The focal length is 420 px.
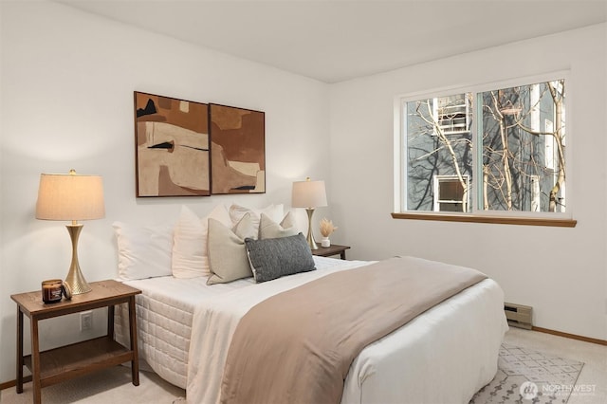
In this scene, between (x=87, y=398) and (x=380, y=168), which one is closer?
(x=87, y=398)

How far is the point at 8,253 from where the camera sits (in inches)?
104

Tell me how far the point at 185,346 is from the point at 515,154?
10.8 ft

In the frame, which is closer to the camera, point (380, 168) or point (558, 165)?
point (558, 165)

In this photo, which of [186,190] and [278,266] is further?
[186,190]

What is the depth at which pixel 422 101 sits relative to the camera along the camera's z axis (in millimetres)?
4520

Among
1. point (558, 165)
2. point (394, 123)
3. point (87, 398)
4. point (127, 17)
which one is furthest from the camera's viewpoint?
point (394, 123)

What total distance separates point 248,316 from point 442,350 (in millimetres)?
953

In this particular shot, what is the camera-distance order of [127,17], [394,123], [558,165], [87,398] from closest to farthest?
[87,398] → [127,17] → [558,165] → [394,123]

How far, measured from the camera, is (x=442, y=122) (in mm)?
4395

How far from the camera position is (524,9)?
3.04 m

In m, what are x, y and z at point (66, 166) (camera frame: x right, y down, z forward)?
(-1.61, -0.24, 2.87)

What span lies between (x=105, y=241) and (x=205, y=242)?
27.7 inches

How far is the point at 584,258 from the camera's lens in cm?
342

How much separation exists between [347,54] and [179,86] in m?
1.58

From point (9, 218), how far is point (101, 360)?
1058 millimetres

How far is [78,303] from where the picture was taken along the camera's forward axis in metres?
2.37

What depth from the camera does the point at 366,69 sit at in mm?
4484

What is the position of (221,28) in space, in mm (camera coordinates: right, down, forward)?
(-645, -1360, 3311)

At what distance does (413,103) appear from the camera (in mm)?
4602

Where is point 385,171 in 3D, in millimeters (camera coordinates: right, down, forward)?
(902, -339, 4629)

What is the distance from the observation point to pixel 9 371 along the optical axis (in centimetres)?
266

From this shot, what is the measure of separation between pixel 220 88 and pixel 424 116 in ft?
7.13
